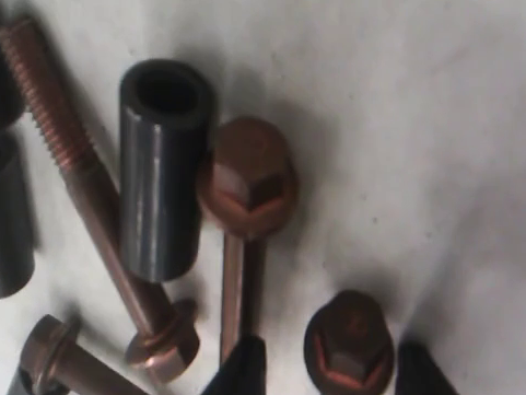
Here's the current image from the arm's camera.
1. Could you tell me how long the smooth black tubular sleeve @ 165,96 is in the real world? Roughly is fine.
4 centimetres.
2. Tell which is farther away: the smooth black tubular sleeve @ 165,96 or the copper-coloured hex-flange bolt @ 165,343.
The copper-coloured hex-flange bolt.
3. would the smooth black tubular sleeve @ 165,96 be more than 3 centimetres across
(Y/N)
N.
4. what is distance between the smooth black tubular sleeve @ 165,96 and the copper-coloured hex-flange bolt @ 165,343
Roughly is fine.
6 centimetres.
